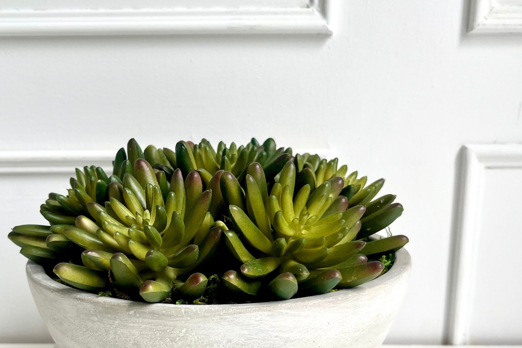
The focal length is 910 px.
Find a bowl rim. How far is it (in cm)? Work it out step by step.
Pixel: (264, 305)
Opposite edges: (29, 282), (410, 270)
Size in pixels = √((410 − 29)² + (282 − 270)²) = 381 px
Real size ≈ 17.9 cm
Distance from the camera = focal length × real size / size in pixels = 910 × 17.9 / 381 = 42.8 cm
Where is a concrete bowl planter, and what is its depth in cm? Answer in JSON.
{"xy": [221, 347], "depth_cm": 40.9}
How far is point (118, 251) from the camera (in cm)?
42.4
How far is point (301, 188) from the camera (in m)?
0.434
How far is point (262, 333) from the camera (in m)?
0.409
